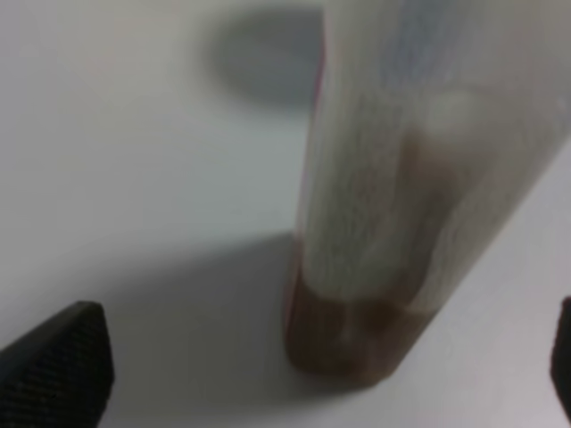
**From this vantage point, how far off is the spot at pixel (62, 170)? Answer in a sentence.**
Its depth is about 205mm.

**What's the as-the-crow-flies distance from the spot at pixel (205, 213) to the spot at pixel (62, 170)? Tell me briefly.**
Around 57mm, point to point.

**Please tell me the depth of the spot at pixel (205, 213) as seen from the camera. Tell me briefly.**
Close to 200mm.

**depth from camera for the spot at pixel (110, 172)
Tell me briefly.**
Estimated at 207mm.

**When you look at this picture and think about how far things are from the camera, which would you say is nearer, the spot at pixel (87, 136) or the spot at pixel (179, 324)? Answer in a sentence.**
It's the spot at pixel (179, 324).

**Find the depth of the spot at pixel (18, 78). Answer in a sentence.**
That's 232mm.

